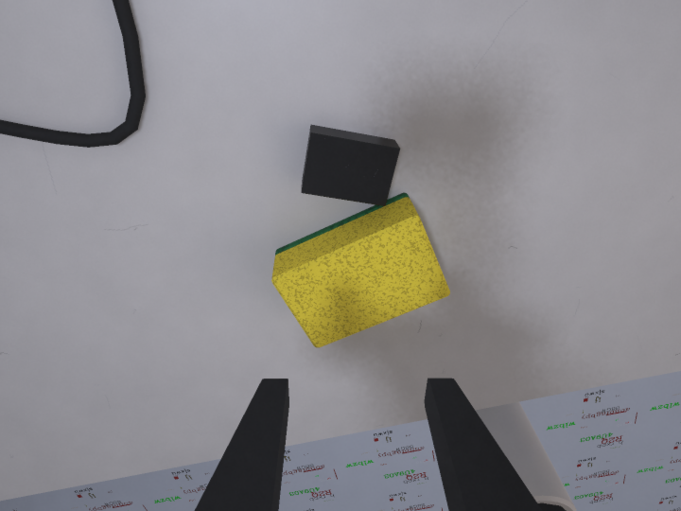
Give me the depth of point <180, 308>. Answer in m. The distance from the camera to point <180, 308> is 0.290 metres.
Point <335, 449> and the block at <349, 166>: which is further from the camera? Looking at point <335, 449> and the block at <349, 166>, the one further back is point <335, 449>.
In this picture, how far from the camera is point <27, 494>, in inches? Seen from the camera, point <27, 494> lies at a depth of 14.7 inches.
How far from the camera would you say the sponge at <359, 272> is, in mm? The distance between the lens and the sponge at <359, 272> is 242 millimetres.
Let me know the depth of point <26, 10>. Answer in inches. The distance from the camera to point <26, 10> is 8.0 inches.
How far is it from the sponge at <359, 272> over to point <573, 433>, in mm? From the sponge at <359, 272> to point <573, 433> it is 1769 millimetres.
